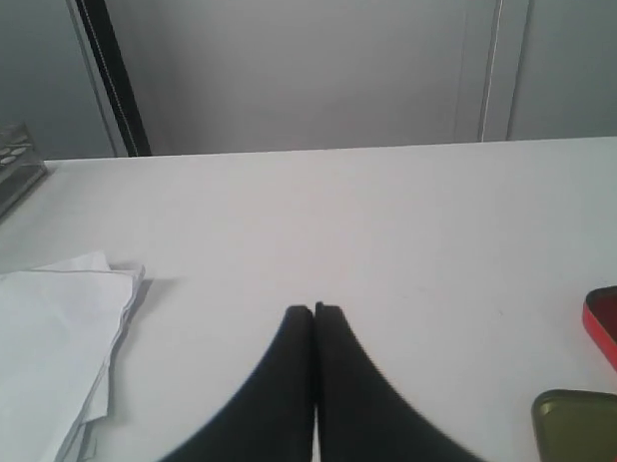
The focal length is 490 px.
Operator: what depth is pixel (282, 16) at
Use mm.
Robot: That's 936 mm.
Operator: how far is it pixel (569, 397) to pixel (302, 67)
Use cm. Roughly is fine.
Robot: Roughly 80 cm.
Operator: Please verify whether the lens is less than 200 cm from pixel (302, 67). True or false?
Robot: true
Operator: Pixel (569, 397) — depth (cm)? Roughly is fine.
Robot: Approximately 38 cm.
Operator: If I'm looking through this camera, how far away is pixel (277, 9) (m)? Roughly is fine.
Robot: Roughly 0.93 m.
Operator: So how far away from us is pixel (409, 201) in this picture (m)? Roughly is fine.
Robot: Close to 0.62 m.
